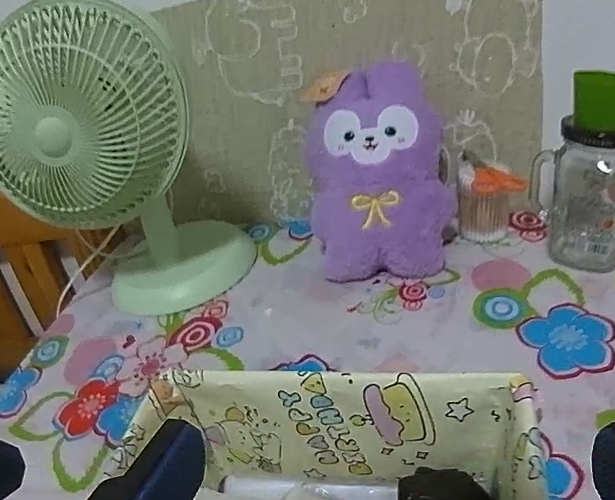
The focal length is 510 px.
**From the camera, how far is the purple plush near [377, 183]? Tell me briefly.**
Close to 18.0 inches.

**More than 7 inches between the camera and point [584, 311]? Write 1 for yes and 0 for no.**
1

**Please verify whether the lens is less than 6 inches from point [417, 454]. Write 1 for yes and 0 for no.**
0

